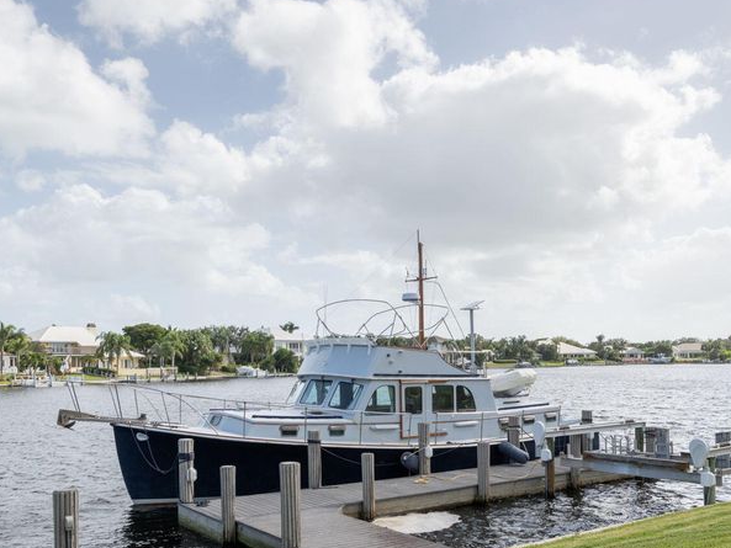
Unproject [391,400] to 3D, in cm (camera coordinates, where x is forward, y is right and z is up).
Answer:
(1985, 66, -330)

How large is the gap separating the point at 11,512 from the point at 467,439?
39.5 feet

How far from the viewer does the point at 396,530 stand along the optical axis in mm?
14747

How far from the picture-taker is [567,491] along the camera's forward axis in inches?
784

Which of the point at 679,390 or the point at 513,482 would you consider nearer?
the point at 513,482

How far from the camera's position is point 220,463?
59.0 ft

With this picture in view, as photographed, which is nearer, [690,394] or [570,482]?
[570,482]

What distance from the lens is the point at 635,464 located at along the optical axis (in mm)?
18082

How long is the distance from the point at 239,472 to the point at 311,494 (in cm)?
259

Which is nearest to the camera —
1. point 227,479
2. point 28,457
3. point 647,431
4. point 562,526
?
point 227,479

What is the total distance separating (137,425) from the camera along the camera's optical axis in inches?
728

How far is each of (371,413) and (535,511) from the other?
463cm

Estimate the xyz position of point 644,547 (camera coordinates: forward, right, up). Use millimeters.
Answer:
(8943, 3237, -3194)

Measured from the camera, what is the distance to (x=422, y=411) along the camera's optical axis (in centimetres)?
2020

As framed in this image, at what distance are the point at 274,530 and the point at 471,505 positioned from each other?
5809 mm

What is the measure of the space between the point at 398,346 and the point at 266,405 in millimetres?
3806

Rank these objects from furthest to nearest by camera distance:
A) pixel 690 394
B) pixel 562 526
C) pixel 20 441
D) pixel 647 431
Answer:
pixel 690 394, pixel 20 441, pixel 647 431, pixel 562 526

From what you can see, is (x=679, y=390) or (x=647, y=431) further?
(x=679, y=390)

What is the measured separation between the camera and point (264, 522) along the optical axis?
548 inches

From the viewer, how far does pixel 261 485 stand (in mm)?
18301

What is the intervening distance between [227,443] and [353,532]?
562 cm

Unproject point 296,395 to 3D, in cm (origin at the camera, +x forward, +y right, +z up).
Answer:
(2173, -197, -348)

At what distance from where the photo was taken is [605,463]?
61.5ft
